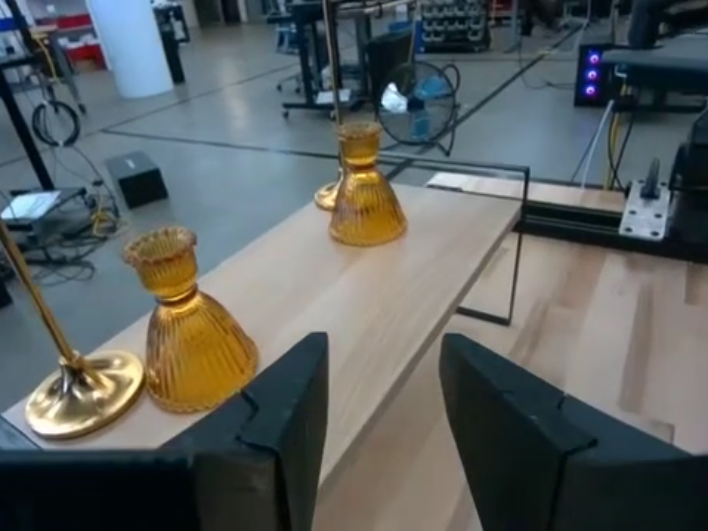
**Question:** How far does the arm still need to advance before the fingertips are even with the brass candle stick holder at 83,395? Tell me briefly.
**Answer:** Approximately 13.4 cm.

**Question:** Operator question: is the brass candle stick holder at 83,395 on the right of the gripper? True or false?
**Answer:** False

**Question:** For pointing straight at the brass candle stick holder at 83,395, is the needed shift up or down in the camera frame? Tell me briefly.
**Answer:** That's a move down.

